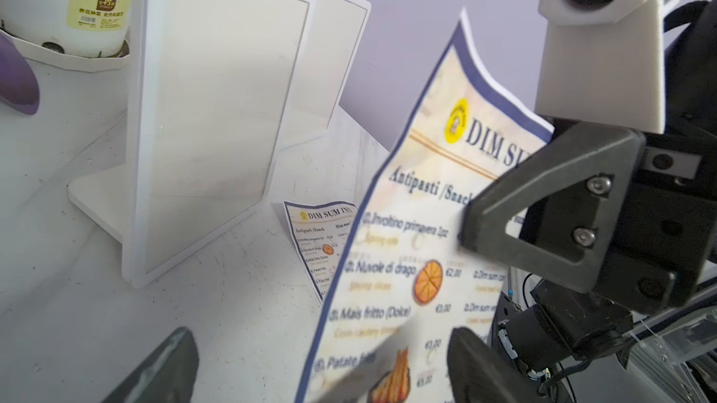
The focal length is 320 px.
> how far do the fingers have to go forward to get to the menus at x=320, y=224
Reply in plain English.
The forward distance from the fingertips along the approach axis to the menus at x=320, y=224 is 26.9 cm.
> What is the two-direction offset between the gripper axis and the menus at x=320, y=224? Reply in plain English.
Aligning the claw with the menus at x=320, y=224 in the end effector's frame takes 0.9 cm left and 16.1 cm down.
